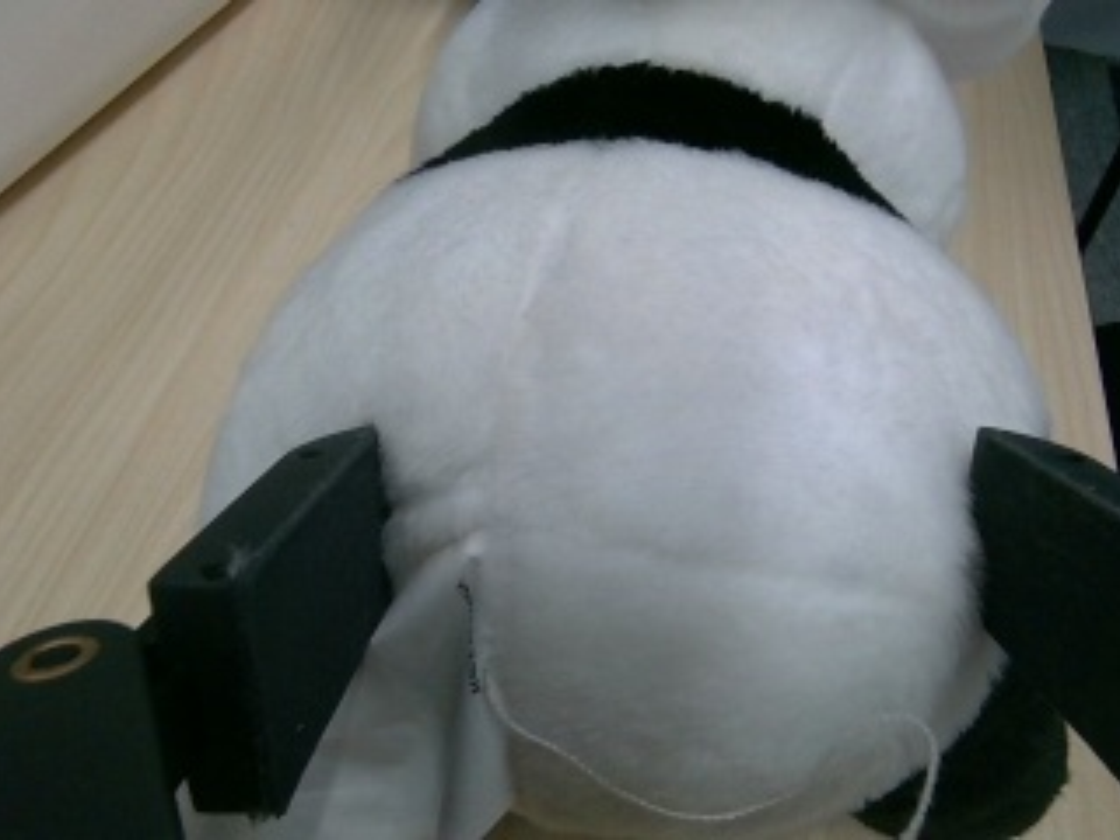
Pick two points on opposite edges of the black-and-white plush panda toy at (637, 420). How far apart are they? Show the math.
Actual size ~ 11.2 cm
Opposite edges: (225, 420), (1044, 420)
Size in pixels = 1044 - 225 = 819 px
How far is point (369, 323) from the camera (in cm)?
9.4
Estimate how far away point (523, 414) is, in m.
0.087
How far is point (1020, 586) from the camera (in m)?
0.083
